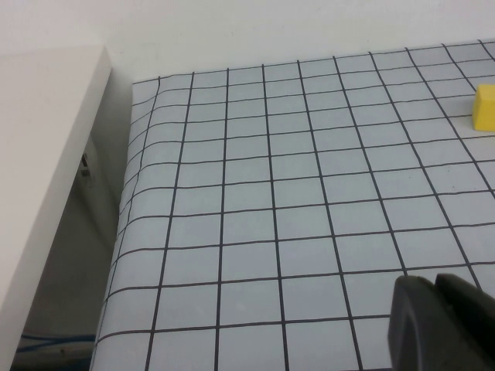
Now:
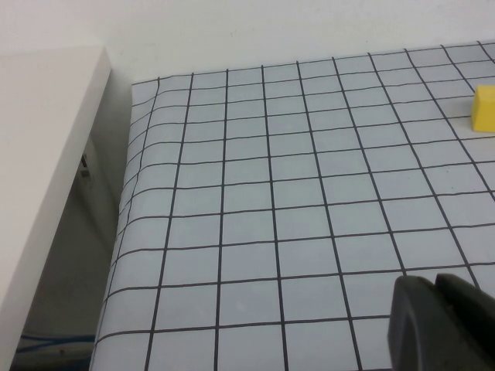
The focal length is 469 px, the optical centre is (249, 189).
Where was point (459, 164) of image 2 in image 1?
[460, 163]
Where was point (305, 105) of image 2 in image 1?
[305, 104]
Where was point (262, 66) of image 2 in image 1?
[263, 65]
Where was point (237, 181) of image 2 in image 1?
[237, 180]
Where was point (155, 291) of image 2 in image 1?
[155, 290]
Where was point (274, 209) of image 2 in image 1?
[275, 208]
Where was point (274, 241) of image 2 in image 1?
[274, 240]
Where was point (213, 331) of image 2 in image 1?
[213, 330]
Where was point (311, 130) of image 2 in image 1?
[311, 129]
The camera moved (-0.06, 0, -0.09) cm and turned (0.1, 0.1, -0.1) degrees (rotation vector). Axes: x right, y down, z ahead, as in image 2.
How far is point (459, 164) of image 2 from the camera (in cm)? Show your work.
Same point in image 1: (460, 163)
Lens distortion: small
With the camera's turn undone = (460, 163) rotated by (-0.1, -0.1, 0.1) degrees = (459, 164)
Parallax in x = 459 - 459 = 0 px, too small to triangulate
Estimated depth ~ 51.7 cm
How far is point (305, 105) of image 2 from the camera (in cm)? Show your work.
Same point in image 1: (305, 104)
Lens distortion: small
With the camera's turn undone = (305, 104) rotated by (-0.1, -0.1, 0.1) degrees = (304, 105)
Parallax in x = 304 - 305 = -1 px, too small to triangulate
Estimated depth ~ 64.4 cm
